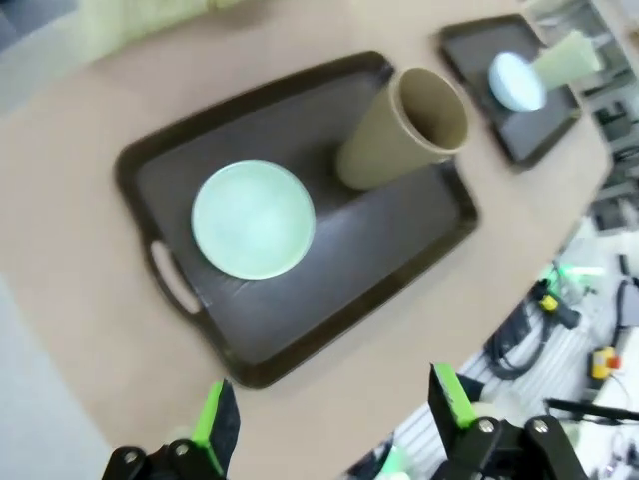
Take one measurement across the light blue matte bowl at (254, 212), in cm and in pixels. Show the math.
Real size ≈ 12.8 cm
Edges: (253, 160), (253, 279)
Size in the image = 279 − 160 = 119 px
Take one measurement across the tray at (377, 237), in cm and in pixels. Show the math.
Real size ≈ 29.9 cm
Edges: (225, 102), (367, 313)
Size in the image = √((367 − 225)² + (313 − 102)²) = 254 px
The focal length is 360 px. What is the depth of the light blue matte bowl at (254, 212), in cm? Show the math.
Depth = focal length × real size ÷ size in the image = 360 × 12.8 ÷ 119 = 38.7 cm
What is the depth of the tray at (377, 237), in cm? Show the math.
Depth = focal length × real size ÷ size in the image = 360 × 29.9 ÷ 254 = 42.4 cm
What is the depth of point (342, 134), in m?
0.451
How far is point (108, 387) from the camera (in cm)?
31.3
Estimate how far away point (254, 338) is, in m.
0.381
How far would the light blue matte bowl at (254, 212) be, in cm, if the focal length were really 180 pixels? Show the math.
Depth = focal length × real size ÷ size in the image = 180 × 12.8 ÷ 119 = 19.4 cm
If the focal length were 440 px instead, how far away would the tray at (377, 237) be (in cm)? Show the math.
Depth = focal length × real size ÷ size in the image = 440 × 29.9 ÷ 254 = 51.8 cm
